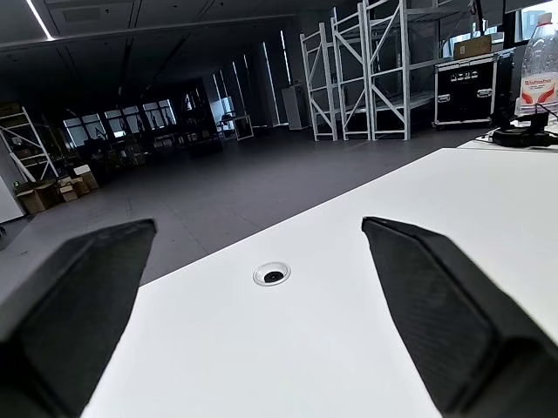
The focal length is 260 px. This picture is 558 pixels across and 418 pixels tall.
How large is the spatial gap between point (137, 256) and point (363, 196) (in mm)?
647

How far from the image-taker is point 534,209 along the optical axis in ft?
1.517

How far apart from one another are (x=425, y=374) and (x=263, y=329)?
292 mm

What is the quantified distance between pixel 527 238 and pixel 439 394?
48.1 cm

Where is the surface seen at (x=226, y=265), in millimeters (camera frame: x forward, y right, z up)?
(490, -99, -82)

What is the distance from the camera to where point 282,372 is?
273 millimetres

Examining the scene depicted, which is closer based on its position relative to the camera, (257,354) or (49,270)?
(49,270)

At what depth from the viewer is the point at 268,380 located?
10.54 inches

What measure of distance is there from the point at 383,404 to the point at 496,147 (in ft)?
2.950

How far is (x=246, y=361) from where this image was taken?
29.4 cm

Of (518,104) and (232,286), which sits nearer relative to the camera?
(232,286)

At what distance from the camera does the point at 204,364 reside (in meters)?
0.302

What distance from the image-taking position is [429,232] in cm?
6.9

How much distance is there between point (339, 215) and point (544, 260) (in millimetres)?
335

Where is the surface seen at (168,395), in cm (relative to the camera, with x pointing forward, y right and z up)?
(27.4, -11.4, -18.1)

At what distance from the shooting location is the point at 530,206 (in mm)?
471

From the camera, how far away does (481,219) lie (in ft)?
1.550

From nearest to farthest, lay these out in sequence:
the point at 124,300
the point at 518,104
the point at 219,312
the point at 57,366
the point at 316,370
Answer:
the point at 57,366
the point at 124,300
the point at 316,370
the point at 219,312
the point at 518,104

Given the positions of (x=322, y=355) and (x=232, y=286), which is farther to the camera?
(x=232, y=286)

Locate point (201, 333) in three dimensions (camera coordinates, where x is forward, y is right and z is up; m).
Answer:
(0.347, -0.101, -0.148)

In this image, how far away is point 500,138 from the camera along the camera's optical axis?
833 millimetres

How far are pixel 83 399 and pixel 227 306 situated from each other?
0.339 metres

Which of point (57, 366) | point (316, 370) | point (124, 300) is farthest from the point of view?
point (316, 370)
